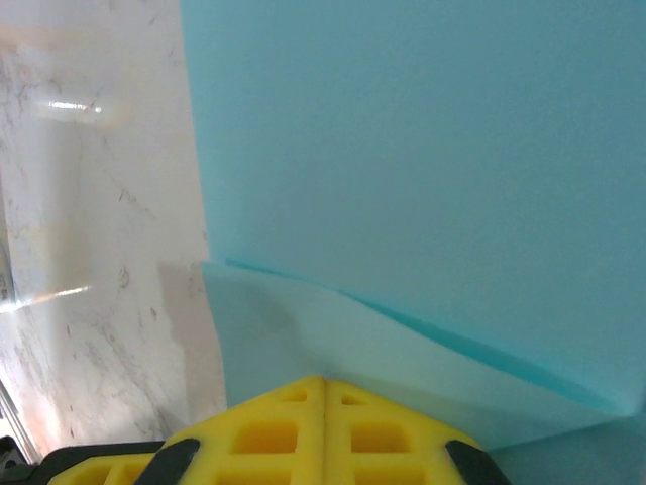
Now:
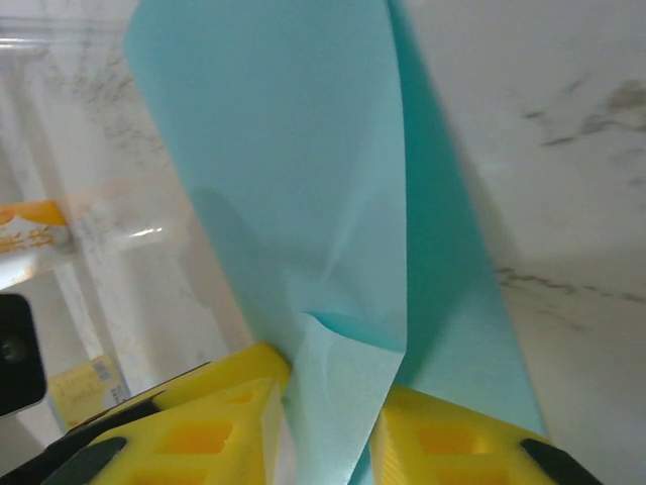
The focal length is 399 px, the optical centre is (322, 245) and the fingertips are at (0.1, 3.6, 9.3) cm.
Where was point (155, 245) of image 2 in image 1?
[100, 126]
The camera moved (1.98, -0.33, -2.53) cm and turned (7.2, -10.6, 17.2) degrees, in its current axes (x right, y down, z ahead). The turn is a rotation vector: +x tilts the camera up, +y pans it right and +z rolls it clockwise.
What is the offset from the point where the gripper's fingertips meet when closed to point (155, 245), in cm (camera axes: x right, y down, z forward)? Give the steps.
Same point in image 1: (100, 126)
Lens distortion: small
With the camera's turn undone = (100, 126) rotated by (-7.2, 10.6, -17.2) degrees = (176, 239)
Shift in x = 176 - 155 = 21 px
Pixels from centre = 176 - 322 = -146 px
Depth = (focal length * move right - pixels from centre * move ahead) / shift = (399 * 1.98 - (-146) * (-2.53)) / 21 = (790.02 - 369.38) / 21 = 420.64 / 21 = 20.0 cm
Right of the camera = (x - centre x) * depth / focal length = (155 - 322) * 20.0 / 399 = -8.4 cm
Down from the camera = (y - centre y) * depth / focal length = (245 - 245) * 20.0 / 399 = 0.0 cm
Offset = (right, down, depth) - fingertips = (-8.4, 0.0, 20.0) - (0.1, 3.6, 9.3) = (-8.5, -3.6, 10.7) cm
Between the fingers? no
